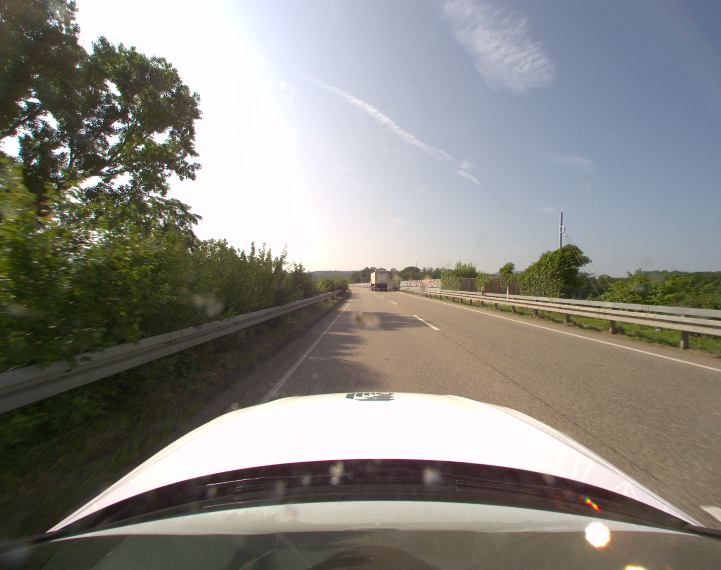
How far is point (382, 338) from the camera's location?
26.7ft

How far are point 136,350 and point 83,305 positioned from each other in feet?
2.60

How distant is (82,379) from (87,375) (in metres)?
0.08

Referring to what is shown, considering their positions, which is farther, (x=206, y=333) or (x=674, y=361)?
(x=674, y=361)

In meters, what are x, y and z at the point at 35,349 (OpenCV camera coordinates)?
(-2.70, 0.53, 2.48)

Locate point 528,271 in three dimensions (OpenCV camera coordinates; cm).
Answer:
(1105, -89, 1900)

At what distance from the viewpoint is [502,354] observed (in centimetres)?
611

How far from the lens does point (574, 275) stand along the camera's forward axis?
1569 cm

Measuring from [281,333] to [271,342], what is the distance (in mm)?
1186

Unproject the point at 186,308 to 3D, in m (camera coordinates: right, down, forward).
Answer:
(-2.31, 0.30, 3.94)

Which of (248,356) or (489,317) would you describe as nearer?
(248,356)

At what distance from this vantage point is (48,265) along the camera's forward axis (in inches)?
112

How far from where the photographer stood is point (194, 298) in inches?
157

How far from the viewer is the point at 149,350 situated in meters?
3.69

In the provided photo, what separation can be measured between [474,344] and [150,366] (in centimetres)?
653

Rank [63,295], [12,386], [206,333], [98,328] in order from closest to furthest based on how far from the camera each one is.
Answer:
[12,386]
[63,295]
[98,328]
[206,333]

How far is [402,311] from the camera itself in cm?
1647

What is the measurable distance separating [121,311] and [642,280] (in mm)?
18072

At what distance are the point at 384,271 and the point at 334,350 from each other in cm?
4809

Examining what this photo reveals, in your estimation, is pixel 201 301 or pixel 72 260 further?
pixel 201 301

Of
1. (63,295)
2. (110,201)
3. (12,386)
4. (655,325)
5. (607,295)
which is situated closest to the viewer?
(12,386)

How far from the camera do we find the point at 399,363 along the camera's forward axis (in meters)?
5.61

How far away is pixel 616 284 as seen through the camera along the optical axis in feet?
46.6
